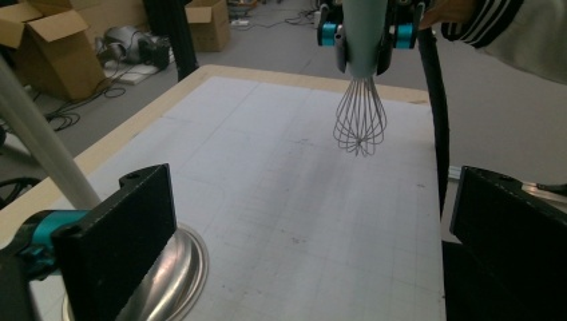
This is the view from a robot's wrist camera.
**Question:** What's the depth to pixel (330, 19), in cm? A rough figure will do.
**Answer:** Maybe 21 centimetres.

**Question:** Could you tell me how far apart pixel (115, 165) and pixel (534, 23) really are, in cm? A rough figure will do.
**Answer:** The distance is about 55 centimetres.

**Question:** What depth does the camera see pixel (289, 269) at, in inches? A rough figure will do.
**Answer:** It's about 13 inches away.

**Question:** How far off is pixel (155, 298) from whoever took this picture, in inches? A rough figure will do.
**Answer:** It's 11 inches away.

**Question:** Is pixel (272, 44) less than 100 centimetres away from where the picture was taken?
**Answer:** No.

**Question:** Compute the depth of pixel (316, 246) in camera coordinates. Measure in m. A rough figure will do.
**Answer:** Its depth is about 0.34 metres.

